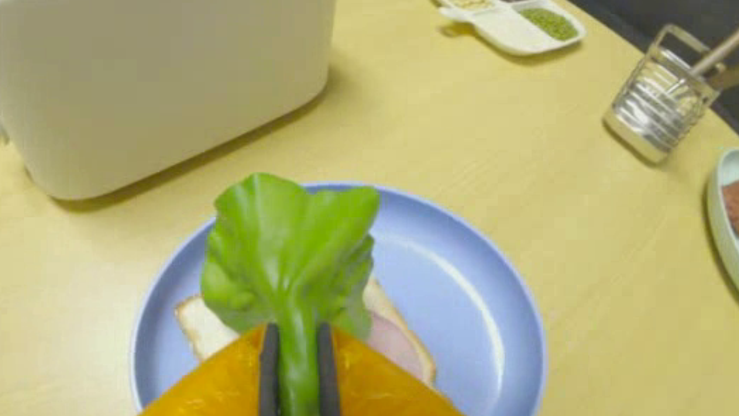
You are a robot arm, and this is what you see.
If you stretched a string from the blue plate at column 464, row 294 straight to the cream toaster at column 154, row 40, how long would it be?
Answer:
They're about 8.6 inches apart.
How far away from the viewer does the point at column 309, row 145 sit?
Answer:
Somewhere near 12.2 inches.
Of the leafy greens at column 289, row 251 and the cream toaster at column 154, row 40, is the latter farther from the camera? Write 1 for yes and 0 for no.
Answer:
1
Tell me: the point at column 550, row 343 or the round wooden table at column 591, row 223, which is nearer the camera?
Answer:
The point at column 550, row 343, by the look of it.
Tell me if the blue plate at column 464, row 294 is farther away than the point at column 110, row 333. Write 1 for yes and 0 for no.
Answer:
1
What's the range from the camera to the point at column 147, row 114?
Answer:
Approximately 8.4 inches.
